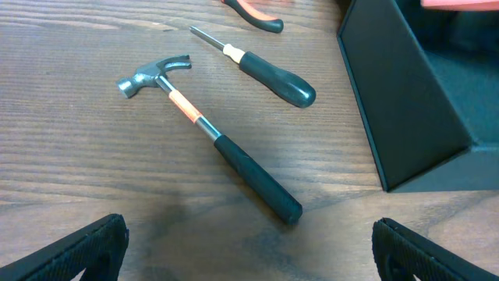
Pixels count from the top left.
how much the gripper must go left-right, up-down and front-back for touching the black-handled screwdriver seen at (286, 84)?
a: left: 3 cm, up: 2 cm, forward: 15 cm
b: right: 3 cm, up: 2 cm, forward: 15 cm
b
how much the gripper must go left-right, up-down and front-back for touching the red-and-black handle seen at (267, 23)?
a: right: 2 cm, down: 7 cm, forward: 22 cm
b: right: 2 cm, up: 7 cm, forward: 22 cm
b
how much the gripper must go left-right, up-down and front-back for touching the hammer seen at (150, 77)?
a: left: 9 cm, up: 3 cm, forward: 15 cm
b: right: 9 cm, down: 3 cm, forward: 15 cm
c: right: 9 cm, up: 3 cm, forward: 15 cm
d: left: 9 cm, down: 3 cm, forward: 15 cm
a
